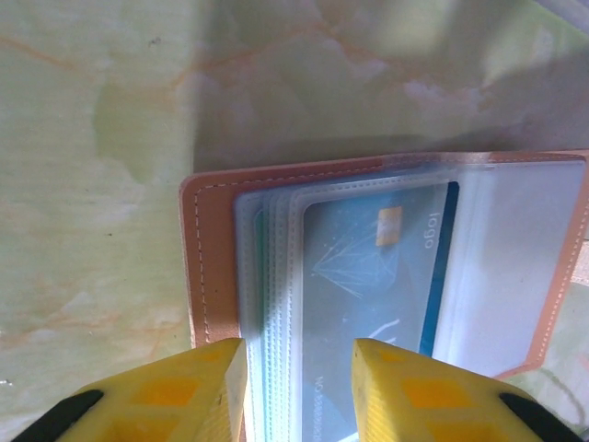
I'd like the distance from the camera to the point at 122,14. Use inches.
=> about 2.7 in
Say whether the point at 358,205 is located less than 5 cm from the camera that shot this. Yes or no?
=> no
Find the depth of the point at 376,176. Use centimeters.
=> about 9.6 cm
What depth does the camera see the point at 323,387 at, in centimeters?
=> about 10.9 cm
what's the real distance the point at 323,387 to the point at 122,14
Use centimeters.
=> about 10.7 cm
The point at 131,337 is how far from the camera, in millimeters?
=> about 91 mm
